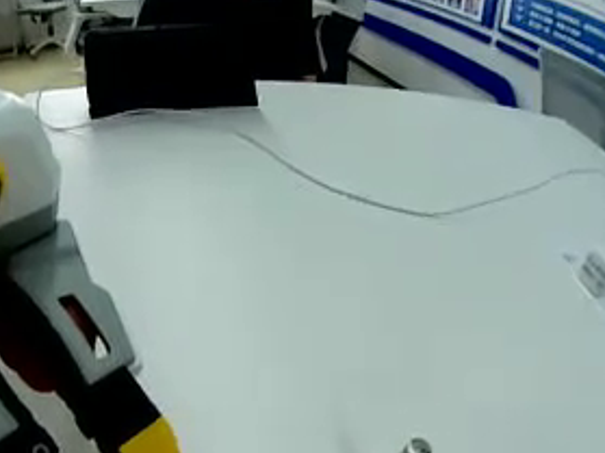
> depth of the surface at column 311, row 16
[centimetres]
116.4
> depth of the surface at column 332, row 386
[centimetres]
25.4
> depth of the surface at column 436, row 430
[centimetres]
24.2
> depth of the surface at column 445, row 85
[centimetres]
310.1
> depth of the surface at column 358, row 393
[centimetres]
25.3
